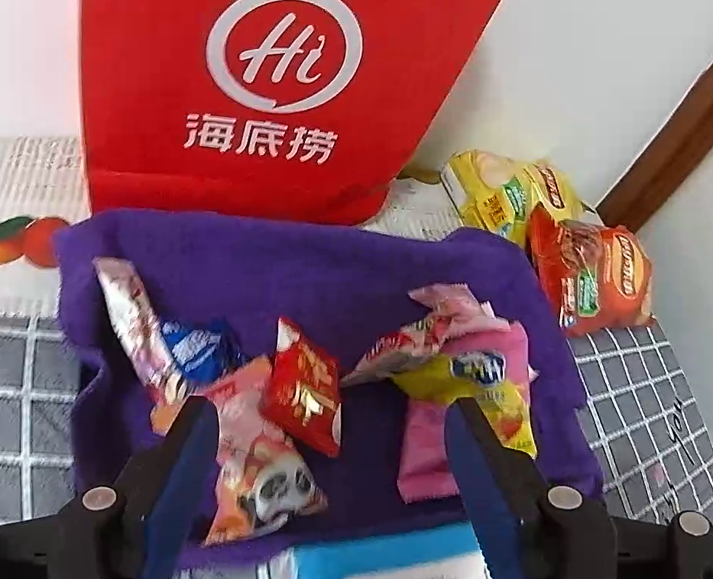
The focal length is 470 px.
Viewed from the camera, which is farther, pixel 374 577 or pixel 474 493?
pixel 374 577

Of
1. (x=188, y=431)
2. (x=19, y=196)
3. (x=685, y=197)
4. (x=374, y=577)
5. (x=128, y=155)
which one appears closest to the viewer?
(x=188, y=431)

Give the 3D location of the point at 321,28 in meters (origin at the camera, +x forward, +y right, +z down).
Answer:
(0.218, -0.017, -0.136)

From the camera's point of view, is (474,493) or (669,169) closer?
(474,493)

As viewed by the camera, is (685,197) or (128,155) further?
(685,197)

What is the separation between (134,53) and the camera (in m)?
0.204

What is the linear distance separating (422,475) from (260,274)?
0.548 ft

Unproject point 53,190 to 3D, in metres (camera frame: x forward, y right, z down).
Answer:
(0.302, -0.233, -0.077)

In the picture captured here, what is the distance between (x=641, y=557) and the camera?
0.204ft

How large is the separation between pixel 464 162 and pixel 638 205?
1.239 ft

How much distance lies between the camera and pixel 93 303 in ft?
0.753

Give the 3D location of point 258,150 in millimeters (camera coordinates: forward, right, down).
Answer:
(284, -61, -88)

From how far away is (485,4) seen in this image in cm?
22.3

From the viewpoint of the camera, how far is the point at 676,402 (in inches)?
16.84

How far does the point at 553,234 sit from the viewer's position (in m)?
0.394

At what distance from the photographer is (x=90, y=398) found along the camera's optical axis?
19.8 centimetres

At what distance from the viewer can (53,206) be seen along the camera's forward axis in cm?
29.5

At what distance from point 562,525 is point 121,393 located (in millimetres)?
234

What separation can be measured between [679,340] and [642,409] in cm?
27.5

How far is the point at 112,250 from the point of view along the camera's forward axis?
26.1 centimetres

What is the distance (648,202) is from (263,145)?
0.606 m

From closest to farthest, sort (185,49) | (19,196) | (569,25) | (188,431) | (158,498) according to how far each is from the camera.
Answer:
(158,498) < (188,431) < (185,49) < (19,196) < (569,25)

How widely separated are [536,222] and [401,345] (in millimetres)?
213
